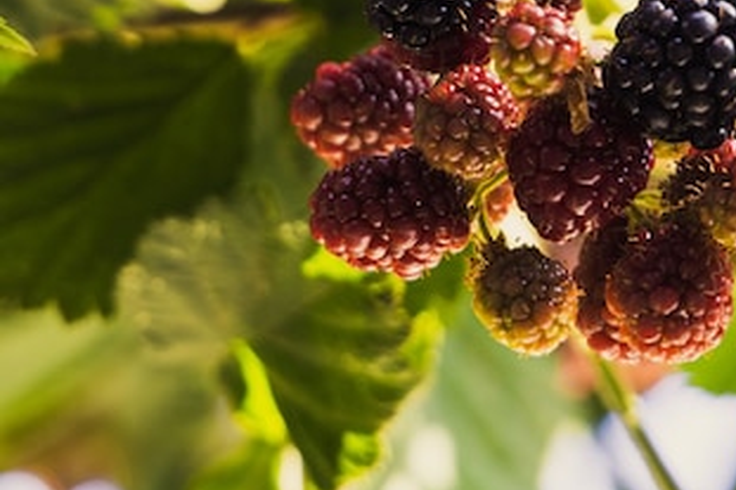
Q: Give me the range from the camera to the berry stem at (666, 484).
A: 0.369 m
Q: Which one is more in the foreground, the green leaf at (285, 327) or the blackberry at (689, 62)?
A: the blackberry
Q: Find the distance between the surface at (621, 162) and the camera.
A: 0.325 m
